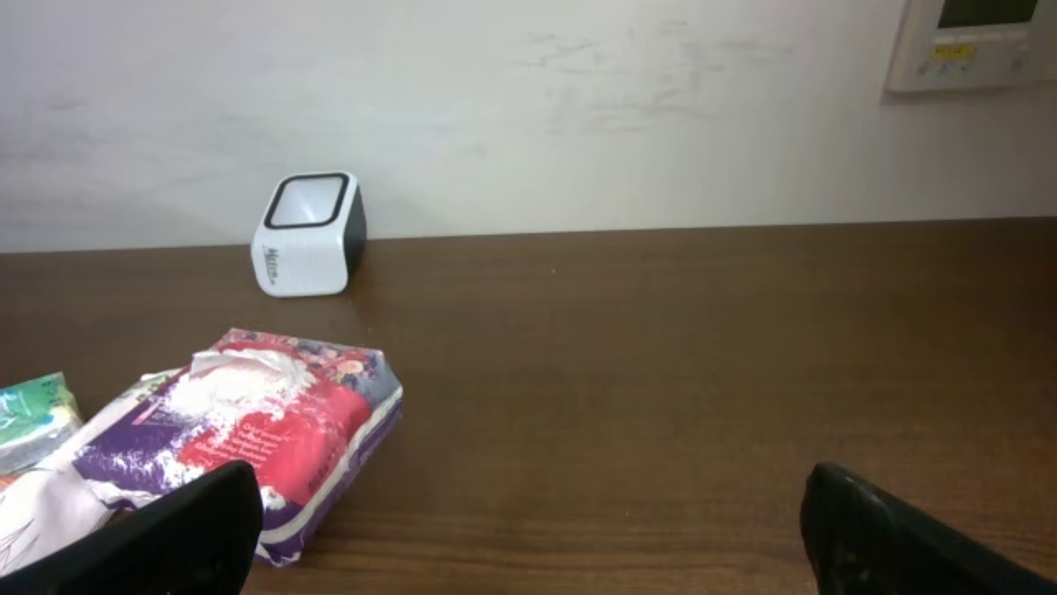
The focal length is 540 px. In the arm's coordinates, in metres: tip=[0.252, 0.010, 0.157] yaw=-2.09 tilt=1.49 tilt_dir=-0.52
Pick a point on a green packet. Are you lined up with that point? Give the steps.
Green packet: pixel (38, 405)
Going straight down, the gripper lands: below the image
Error right in the image ≈ -0.306 m
Error up in the image ≈ 0.185 m
Image right, in the arm's axes = (cos(yaw), sin(yaw)) = (cos(-2.09), sin(-2.09)) = (-0.496, -0.868)
Image up, in the arm's axes = (-sin(yaw), cos(yaw)) = (0.868, -0.496)
Move = error right * image right + error up * image up = -0.306 * (-0.496, -0.868) + 0.185 * (0.868, -0.496) = (0.312, 0.174) m
New position = tip + move = (0.252, 0.010) + (0.312, 0.174) = (0.564, 0.184) m
Distance to move = sqrt(0.312^2 + 0.174^2) = 0.357 m
Lined up (within 0.02 m)? 0.357 >= 0.02, so no
